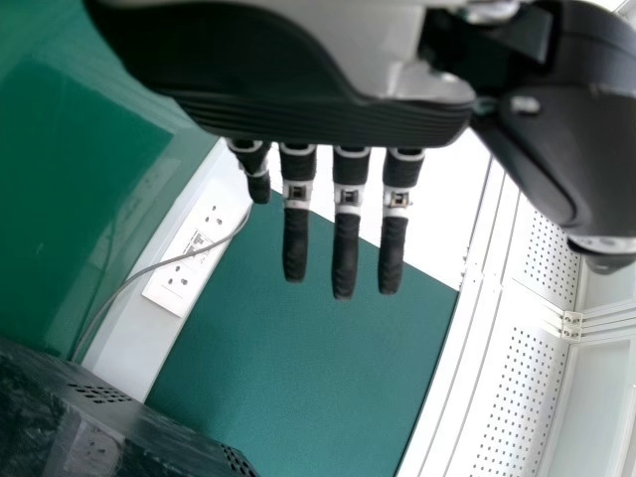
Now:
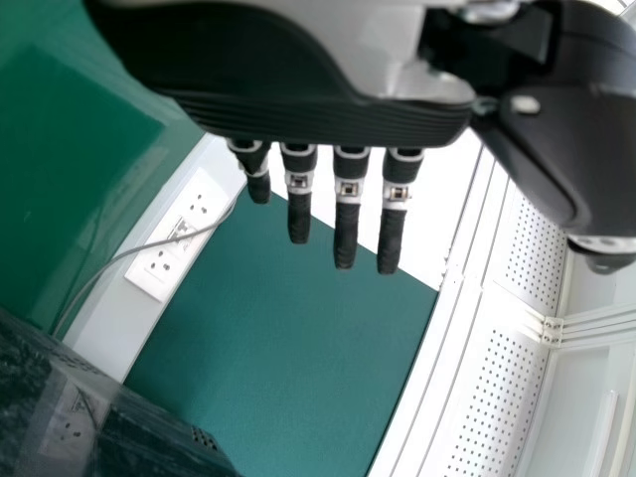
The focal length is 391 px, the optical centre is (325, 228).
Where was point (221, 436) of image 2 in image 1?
[247, 449]
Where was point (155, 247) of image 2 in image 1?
[172, 263]
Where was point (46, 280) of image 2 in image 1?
[62, 306]
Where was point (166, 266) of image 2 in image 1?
[184, 281]
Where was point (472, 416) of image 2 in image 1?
[496, 415]
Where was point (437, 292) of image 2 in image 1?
[458, 292]
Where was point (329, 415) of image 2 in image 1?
[354, 422]
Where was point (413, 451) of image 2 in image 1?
[439, 453]
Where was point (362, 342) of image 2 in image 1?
[384, 347]
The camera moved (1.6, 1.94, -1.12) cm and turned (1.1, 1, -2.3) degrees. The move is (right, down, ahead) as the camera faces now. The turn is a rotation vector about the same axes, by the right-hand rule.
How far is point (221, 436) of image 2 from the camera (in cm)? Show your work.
Same point in image 1: (247, 449)
Lens distortion: too large to triangulate
Depth ≈ 46.3 cm
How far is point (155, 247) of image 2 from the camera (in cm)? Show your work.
Same point in image 1: (172, 263)
Lens distortion: too large to triangulate
Depth ≈ 46.8 cm
